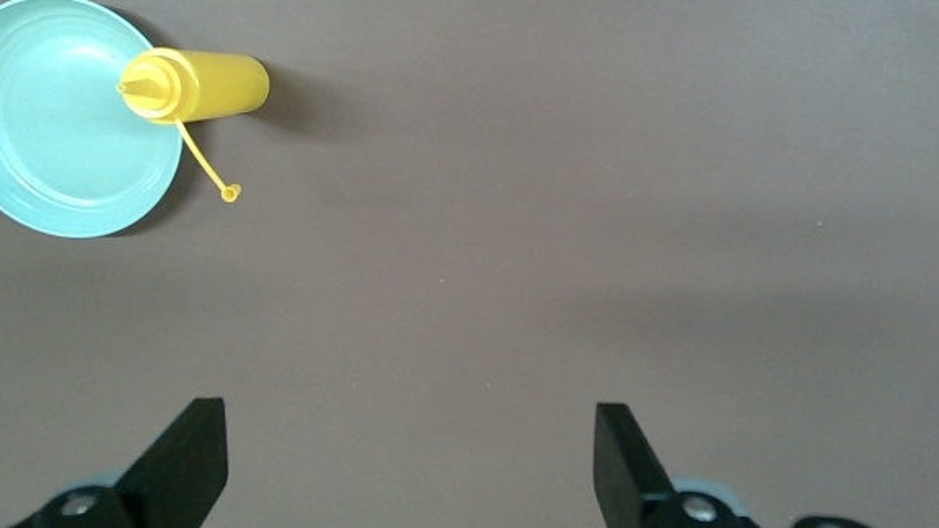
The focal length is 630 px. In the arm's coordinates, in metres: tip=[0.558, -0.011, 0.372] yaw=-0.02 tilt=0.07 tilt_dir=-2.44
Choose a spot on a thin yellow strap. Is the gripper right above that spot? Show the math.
Thin yellow strap: at (230, 191)
Where the gripper would land: (461, 187)
Offset right in the picture ≈ -0.146 m
Offset up in the picture ≈ 0.018 m
Picture right, in the arm's axes = (cos(yaw), sin(yaw)) = (cos(-0.02), sin(-0.02)) = (1.000, -0.020)
Picture up, in the arm's axes = (-sin(yaw), cos(yaw)) = (0.020, 1.000)
Move = offset right * picture right + offset up * picture up = -0.146 * (1.000, -0.020) + 0.018 * (0.020, 1.000) = (-0.146, 0.021) m
New position = tip + move = (0.558, -0.011) + (-0.146, 0.021) = (0.412, 0.010) m
Distance to move = sqrt((-0.146)^2 + 0.021^2) = 0.148 m
Lined up (within 0.02 m)? 0.148 >= 0.02, so no
